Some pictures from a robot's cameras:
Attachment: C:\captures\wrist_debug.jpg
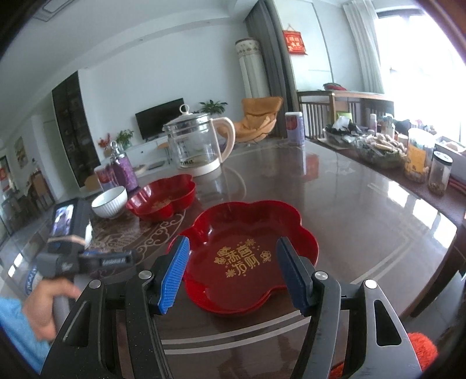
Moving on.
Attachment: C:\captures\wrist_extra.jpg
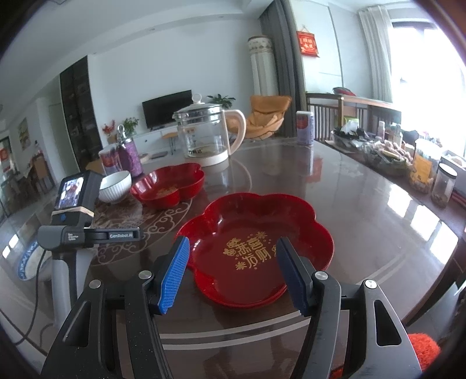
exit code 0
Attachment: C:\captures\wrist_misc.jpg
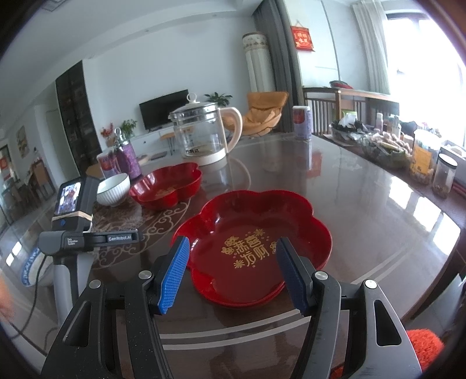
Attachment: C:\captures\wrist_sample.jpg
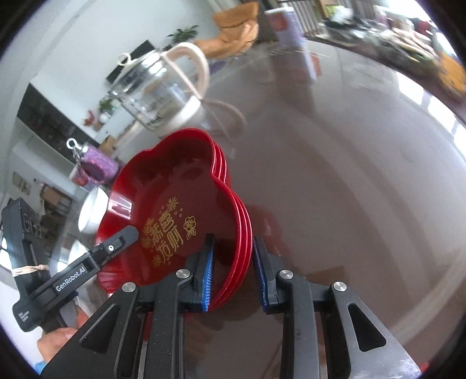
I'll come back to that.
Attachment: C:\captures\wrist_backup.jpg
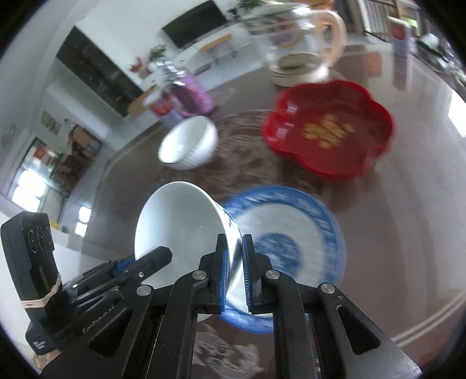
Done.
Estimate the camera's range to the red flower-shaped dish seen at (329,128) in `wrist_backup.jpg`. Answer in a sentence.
The range from the camera to the red flower-shaped dish seen at (329,128) in `wrist_backup.jpg` is 0.218 meters.
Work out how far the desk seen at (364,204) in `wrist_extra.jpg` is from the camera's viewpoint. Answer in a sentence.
The camera is separated from the desk seen at (364,204) in `wrist_extra.jpg` by 0.278 meters.
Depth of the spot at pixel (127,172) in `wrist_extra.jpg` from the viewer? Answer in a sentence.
The camera sees the spot at pixel (127,172) in `wrist_extra.jpg` at a depth of 0.437 meters.
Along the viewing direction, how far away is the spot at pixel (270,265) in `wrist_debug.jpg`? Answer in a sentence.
The distance from the camera to the spot at pixel (270,265) in `wrist_debug.jpg` is 0.212 meters.
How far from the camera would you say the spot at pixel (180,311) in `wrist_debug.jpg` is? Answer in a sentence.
The depth of the spot at pixel (180,311) in `wrist_debug.jpg` is 0.180 meters.
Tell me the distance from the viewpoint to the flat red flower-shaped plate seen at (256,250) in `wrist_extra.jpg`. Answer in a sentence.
By my estimate, the flat red flower-shaped plate seen at (256,250) in `wrist_extra.jpg` is 0.222 meters from the camera.
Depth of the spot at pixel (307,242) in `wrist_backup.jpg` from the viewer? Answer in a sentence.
The depth at the spot at pixel (307,242) in `wrist_backup.jpg` is 0.171 meters.
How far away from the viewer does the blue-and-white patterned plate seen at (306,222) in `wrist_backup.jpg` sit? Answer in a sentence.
The blue-and-white patterned plate seen at (306,222) in `wrist_backup.jpg` has a depth from the camera of 0.173 meters.
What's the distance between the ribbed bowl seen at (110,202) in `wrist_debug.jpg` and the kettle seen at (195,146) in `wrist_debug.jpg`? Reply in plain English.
Straight-line distance, the ribbed bowl seen at (110,202) in `wrist_debug.jpg` to the kettle seen at (195,146) in `wrist_debug.jpg`: 0.292 meters.
